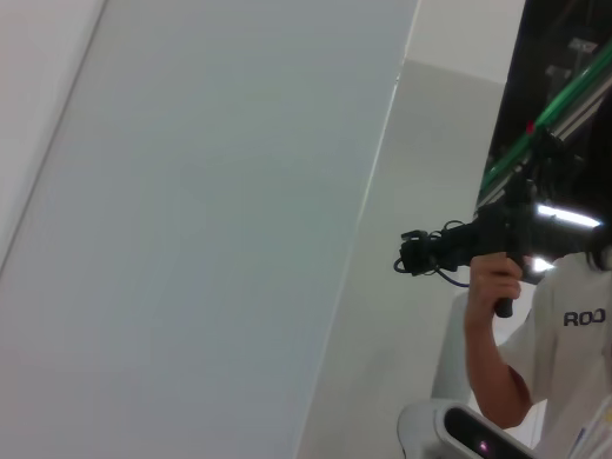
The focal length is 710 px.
Question: How far off is the surface at (454, 122) from whoever took this picture?
a. 421.3 cm
b. 198.2 cm
Answer: b

Question: How far off is the surface at (221, 224) from whoever took this picture?
a. 42.8 cm
b. 163.2 cm
c. 83.6 cm
d. 21.9 cm
Answer: c

Question: How far off is the surface at (38, 175) from whoever took this picture?
a. 182.3 cm
b. 82.9 cm
c. 270.4 cm
d. 122.9 cm
Answer: b

